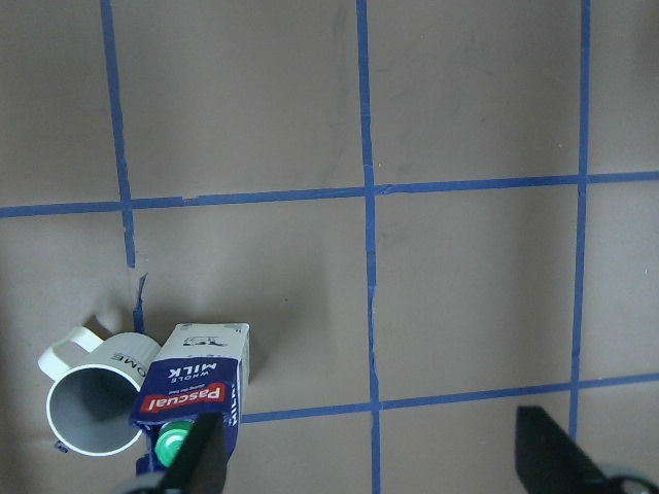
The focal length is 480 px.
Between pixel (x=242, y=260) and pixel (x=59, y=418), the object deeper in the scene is pixel (x=242, y=260).
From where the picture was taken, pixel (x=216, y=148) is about 476 mm away.
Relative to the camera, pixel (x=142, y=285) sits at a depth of 488 mm.
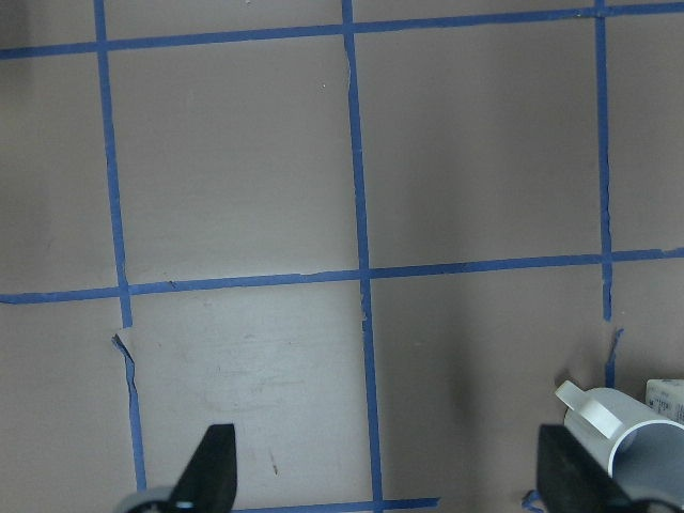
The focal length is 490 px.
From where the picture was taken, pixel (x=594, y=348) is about 498 mm away.
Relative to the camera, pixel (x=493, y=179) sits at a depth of 486 mm.
